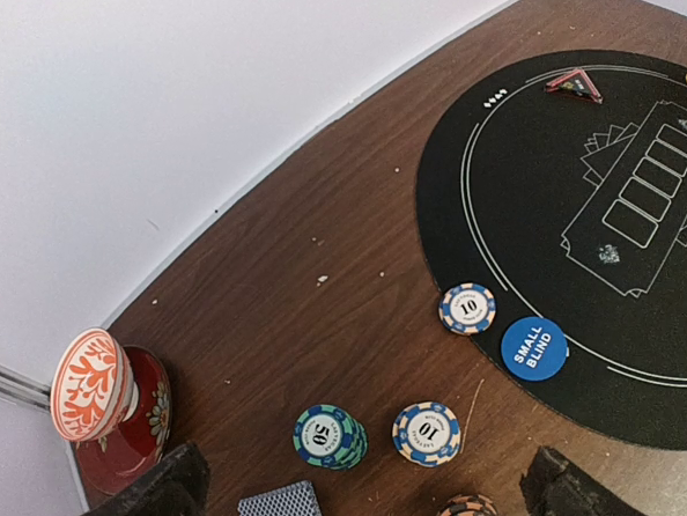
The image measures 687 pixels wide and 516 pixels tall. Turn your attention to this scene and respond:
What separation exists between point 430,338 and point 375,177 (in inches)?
7.28

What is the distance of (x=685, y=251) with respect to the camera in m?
0.238

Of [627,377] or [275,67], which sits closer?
[627,377]

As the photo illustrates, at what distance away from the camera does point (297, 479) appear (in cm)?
26.0

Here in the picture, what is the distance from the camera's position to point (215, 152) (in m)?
0.436

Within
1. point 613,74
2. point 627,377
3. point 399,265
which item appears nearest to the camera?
point 627,377

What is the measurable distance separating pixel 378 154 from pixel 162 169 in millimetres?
246

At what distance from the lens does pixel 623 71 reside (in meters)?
0.366

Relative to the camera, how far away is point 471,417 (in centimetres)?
24.5

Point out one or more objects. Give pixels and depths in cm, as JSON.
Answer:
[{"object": "blue SMALL BLIND button", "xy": [533, 348], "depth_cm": 24.8}, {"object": "red bowl", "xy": [108, 406], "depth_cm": 27.5}]

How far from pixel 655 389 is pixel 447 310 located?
0.170 metres

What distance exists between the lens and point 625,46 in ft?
1.288

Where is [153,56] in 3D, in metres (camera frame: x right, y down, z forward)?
(-0.195, -0.206, 0.331)

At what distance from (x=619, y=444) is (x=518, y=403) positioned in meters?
0.081

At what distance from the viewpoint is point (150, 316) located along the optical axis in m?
0.408

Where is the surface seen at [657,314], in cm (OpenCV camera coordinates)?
(23.7, 4.0, 22.6)

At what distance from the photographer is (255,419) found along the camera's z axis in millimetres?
299

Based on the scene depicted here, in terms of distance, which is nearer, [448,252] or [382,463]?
[382,463]
